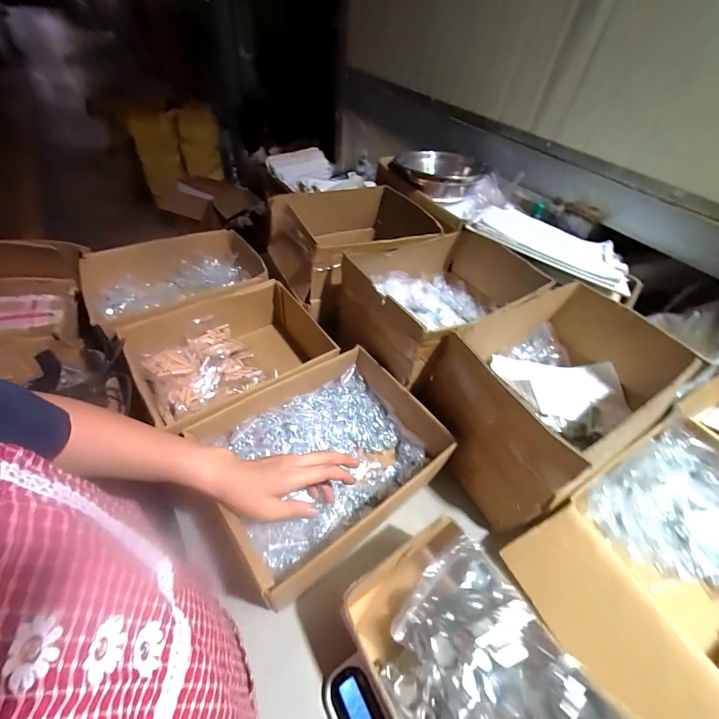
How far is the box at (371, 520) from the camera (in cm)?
51.4
